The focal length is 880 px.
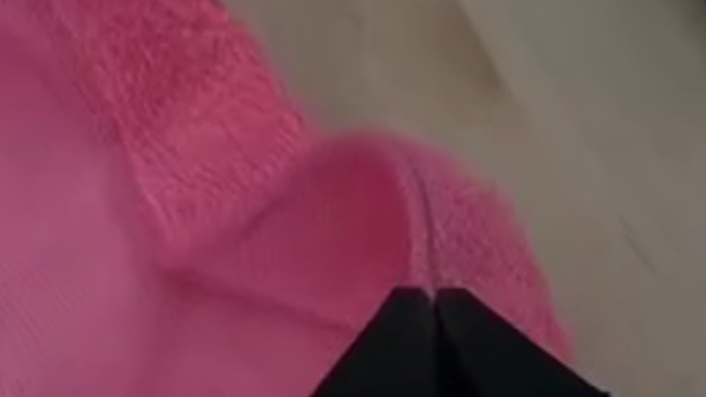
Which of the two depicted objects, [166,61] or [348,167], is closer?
[348,167]

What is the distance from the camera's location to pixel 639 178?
0.192m

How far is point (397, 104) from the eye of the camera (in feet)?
0.674

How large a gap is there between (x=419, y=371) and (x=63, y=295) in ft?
0.392

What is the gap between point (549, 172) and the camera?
7.64 inches

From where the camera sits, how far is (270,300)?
0.168 m

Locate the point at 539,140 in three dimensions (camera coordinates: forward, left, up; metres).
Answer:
(0.199, -0.042, 0.013)

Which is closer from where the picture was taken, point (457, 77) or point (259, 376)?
point (259, 376)

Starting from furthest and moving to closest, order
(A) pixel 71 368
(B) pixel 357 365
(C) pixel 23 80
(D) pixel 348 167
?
1. (C) pixel 23 80
2. (A) pixel 71 368
3. (D) pixel 348 167
4. (B) pixel 357 365

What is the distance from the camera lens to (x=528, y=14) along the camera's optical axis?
0.216m

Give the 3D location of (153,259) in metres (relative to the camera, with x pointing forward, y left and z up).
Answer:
(0.180, 0.041, -0.012)

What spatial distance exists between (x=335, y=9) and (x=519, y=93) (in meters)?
0.052

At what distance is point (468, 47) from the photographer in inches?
8.35

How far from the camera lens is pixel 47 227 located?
0.187 metres

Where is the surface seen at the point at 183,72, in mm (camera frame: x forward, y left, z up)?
(180, 35, 26)

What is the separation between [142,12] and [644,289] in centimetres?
11.7

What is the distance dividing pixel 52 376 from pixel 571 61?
134mm

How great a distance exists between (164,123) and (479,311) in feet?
0.333

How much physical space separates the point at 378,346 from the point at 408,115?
0.400ft

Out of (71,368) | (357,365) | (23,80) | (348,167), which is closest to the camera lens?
(357,365)

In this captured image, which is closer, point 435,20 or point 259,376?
point 259,376

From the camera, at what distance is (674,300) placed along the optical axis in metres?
0.178

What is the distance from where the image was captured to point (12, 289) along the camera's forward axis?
18.2 centimetres
